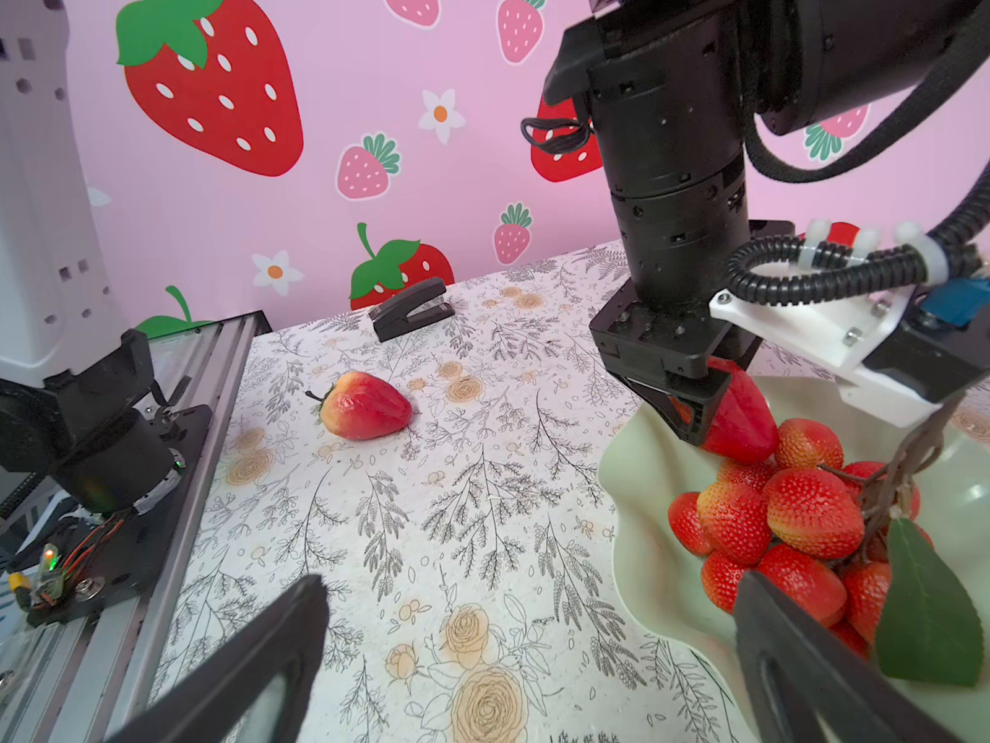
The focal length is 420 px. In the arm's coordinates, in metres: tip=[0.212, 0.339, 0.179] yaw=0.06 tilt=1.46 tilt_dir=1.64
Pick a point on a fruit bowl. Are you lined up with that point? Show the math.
Fruit bowl: pixel (651, 465)
Going straight down, the gripper lands: below the image
Offset right in the image ≈ 0.075 m
Offset up in the image ≈ 0.145 m
Image right, in the arm's axes = (cos(yaw), sin(yaw)) = (cos(0.06), sin(0.06)) = (0.998, 0.060)
Image up, in the arm's axes = (-sin(yaw), cos(yaw)) = (-0.060, 0.998)
Move = offset right × image right + offset up × image up = 0.075 × (0.998, 0.060) + 0.145 × (-0.060, 0.998) = (0.066, 0.149) m
New position = tip + move = (0.212, 0.339) + (0.066, 0.149) = (0.278, 0.488) m
Distance to move = √(0.066² + 0.149²) = 0.163 m
Lined up (within 0.02 m)? 0.163 ≥ 0.02, so no
